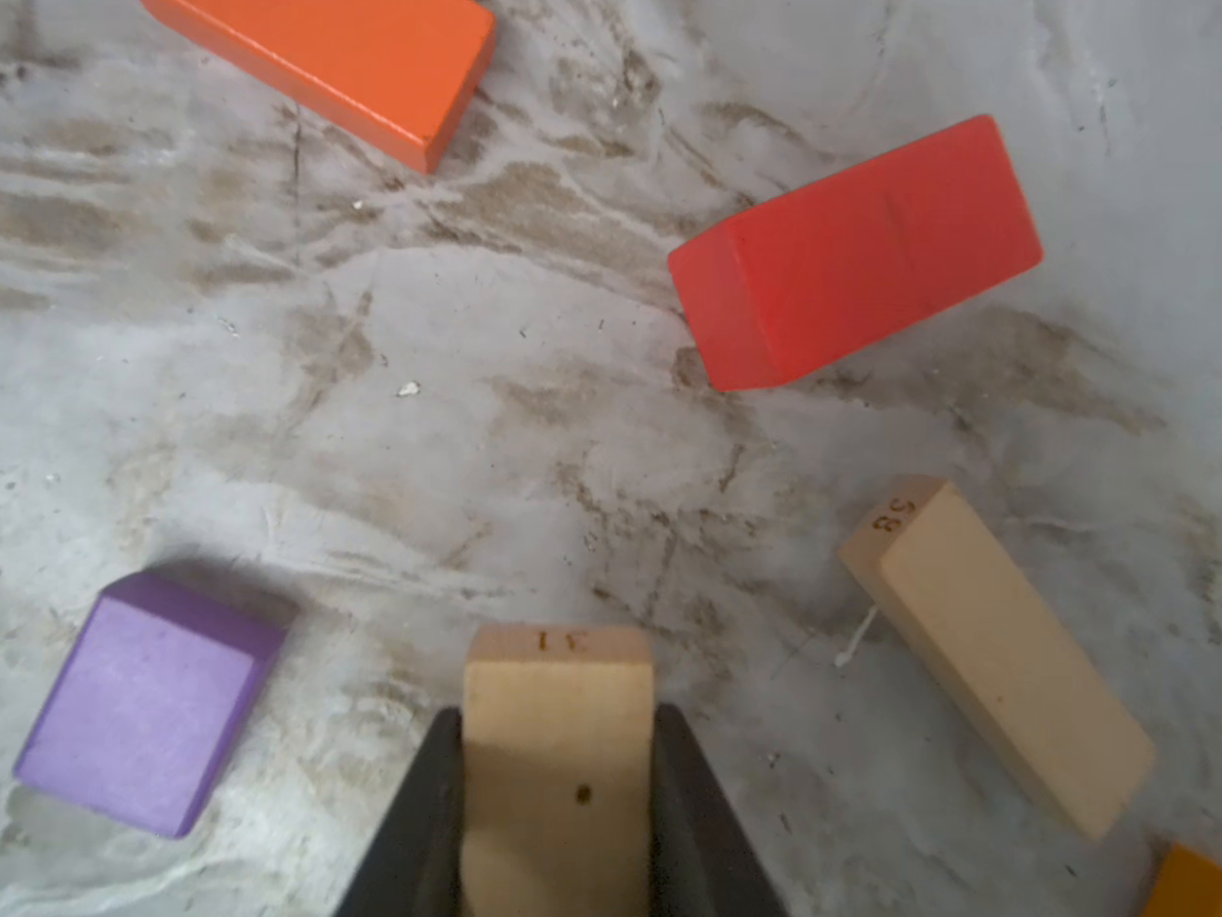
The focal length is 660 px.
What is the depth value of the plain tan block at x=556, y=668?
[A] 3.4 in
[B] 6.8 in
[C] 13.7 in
[A]
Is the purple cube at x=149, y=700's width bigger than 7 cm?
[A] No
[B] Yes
[A]
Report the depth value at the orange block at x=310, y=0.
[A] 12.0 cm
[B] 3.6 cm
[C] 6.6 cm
[A]
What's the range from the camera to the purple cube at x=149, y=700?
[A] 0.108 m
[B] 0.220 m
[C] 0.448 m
[A]
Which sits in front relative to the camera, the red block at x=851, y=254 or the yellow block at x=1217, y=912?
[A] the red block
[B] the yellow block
[A]
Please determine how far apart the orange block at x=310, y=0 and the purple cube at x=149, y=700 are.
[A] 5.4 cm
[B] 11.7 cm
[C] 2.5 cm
[B]
